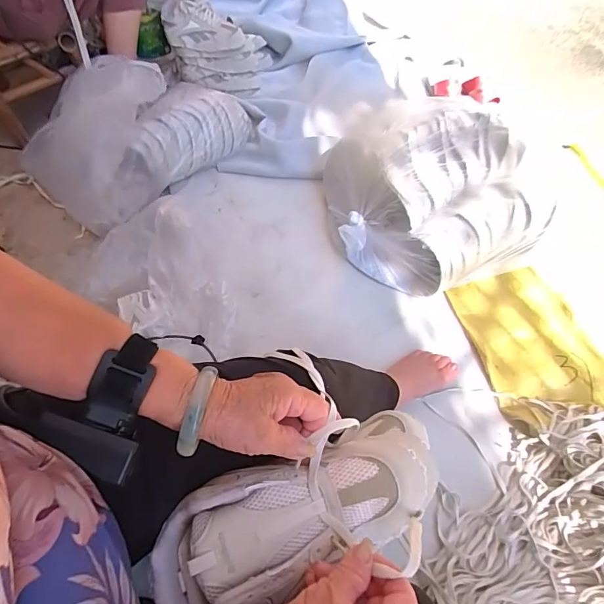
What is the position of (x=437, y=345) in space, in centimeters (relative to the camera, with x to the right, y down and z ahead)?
(27.2, 8.6, 81.9)

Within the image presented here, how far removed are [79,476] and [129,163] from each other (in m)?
0.781

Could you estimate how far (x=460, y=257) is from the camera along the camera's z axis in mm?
812

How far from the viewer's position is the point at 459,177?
775 millimetres

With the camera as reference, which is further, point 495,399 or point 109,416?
point 495,399

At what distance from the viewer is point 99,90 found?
871mm

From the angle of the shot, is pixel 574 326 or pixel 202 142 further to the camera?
pixel 202 142

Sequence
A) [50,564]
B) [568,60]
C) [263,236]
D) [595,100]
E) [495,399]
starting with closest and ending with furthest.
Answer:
[50,564] < [495,399] < [263,236] < [595,100] < [568,60]

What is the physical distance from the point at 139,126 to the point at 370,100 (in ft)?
2.261

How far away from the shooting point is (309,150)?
1088mm

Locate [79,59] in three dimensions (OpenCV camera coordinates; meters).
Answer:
(-0.578, -0.631, 1.062)

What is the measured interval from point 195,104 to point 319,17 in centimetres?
73.8

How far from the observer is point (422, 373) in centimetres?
77.2

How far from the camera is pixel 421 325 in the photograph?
83.8cm

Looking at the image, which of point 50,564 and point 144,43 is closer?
point 50,564

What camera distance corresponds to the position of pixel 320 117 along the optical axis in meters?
1.136

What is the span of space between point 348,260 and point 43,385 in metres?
0.723

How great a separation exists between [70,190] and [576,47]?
1.744 meters

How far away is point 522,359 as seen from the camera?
0.807 metres

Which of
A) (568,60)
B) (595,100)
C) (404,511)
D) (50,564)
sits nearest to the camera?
(50,564)

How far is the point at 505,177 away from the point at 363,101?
62.1cm

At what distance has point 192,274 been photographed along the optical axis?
77.4cm

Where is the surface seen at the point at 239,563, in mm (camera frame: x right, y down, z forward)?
(-47, 199, 310)
